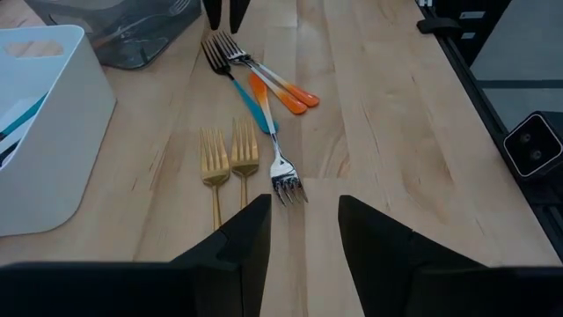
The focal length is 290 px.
the blue-handled fork at <215, 56> or the thin gold handle at <215, 188> nearest fingertips ... thin gold handle
axial distance tip to the silver fork at <286, 180> (cm) ... 15
